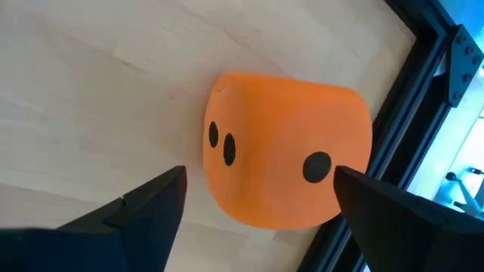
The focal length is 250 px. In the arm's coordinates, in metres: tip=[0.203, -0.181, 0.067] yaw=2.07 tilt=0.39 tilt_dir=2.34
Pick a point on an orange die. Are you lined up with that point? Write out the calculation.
Orange die: at (288, 128)
Going straight down, the gripper lands at: (257, 170)
Offset right in the image: about 0.015 m
Offset up in the image: about 0.021 m
Image right, in the arm's axes = (cos(yaw), sin(yaw)) = (cos(2.07), sin(2.07)) = (-0.479, 0.878)
Image up, in the arm's axes = (-sin(yaw), cos(yaw)) = (-0.878, -0.479)
Move = offset right * image right + offset up * image up = 0.015 * (-0.479, 0.878) + 0.021 * (-0.878, -0.479) = (-0.026, 0.003) m
Target = tip + move = (0.203, -0.181) + (-0.026, 0.003) = (0.177, -0.178) m
Distance to move = sqrt((-0.026)^2 + 0.003^2) = 0.026 m
Lined up (within 0.02 m)? 0.026 >= 0.02, so no
